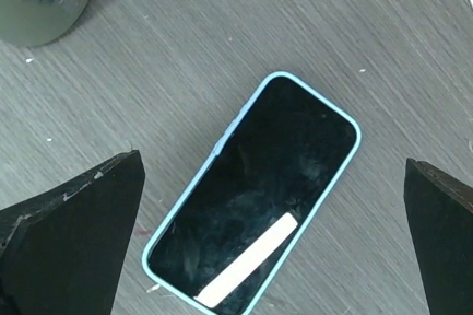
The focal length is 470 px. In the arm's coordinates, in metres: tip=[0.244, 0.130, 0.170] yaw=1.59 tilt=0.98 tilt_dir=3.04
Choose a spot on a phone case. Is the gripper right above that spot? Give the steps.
Phone case: pixel (279, 73)
Spot straight below the gripper: (232, 161)
Gap right in the image ≈ 0.028 m
Gap up in the image ≈ 0.055 m
Image right, in the arm's axes = (cos(yaw), sin(yaw)) = (cos(1.59), sin(1.59)) = (-0.019, 1.000)
Image up, in the arm's axes = (-sin(yaw), cos(yaw)) = (-1.000, -0.019)
Move = gap right × image right + gap up × image up = 0.028 × (-0.019, 1.000) + 0.055 × (-1.000, -0.019) = (-0.056, 0.027) m
Goal = tip + move = (0.244, 0.130) + (-0.056, 0.027) = (0.188, 0.157) m
Distance to move = √((-0.056)² + 0.027²) = 0.062 m
Lined up (within 0.02 m)? 0.062 ≥ 0.02, so no
